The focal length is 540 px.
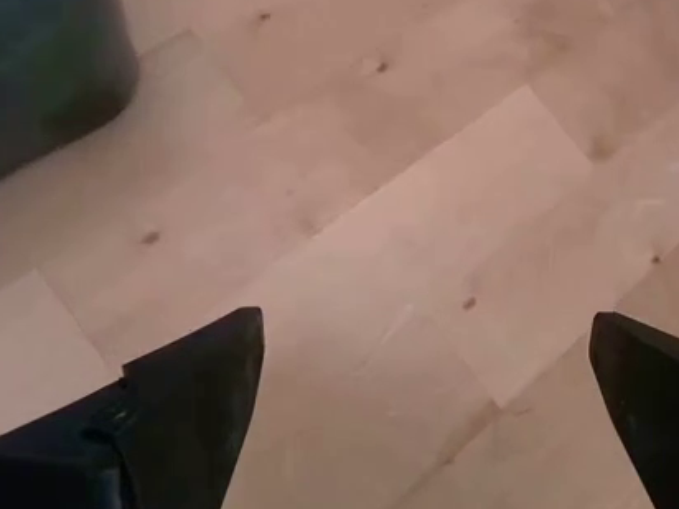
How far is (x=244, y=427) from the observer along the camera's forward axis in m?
0.100

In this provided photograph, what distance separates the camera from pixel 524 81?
224 mm

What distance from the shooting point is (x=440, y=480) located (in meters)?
0.187

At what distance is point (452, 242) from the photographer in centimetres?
20.6

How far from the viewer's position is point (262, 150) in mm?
206

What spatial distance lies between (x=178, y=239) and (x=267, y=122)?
0.056 meters

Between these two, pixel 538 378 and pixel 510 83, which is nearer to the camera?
pixel 538 378

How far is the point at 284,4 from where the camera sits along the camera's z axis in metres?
0.220

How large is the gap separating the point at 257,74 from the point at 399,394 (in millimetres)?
134

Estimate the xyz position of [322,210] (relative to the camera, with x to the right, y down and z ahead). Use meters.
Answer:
(-0.006, -0.017, 0.203)

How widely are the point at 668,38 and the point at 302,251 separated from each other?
20.0 centimetres

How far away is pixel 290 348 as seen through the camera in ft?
0.628

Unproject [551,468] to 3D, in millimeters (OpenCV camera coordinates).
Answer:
(78, 79, 191)

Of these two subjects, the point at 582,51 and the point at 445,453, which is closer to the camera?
the point at 445,453

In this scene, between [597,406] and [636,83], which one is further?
[636,83]

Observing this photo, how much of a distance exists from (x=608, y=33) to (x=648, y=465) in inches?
8.51

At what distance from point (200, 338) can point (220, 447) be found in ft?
0.060

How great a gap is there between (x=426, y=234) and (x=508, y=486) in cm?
9.7

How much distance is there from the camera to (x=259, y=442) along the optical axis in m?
0.184

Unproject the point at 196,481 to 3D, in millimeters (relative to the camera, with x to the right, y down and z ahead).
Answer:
(-21, 34, 82)

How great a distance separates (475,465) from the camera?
0.189 meters
